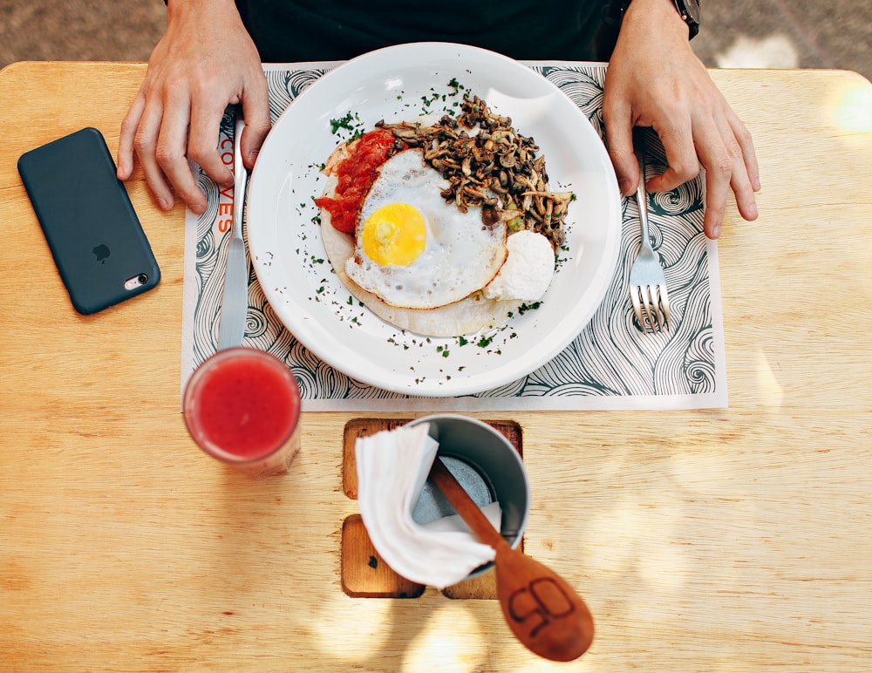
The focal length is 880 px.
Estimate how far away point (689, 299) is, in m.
0.719
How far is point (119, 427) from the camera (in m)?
0.691
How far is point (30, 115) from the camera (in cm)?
73.1
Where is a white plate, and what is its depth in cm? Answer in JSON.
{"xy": [404, 100], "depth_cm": 73.1}
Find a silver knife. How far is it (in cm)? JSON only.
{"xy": [235, 257], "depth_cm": 70.7}
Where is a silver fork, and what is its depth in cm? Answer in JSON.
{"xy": [647, 265], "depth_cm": 71.9}
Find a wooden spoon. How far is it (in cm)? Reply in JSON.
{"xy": [526, 586], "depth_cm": 52.0}
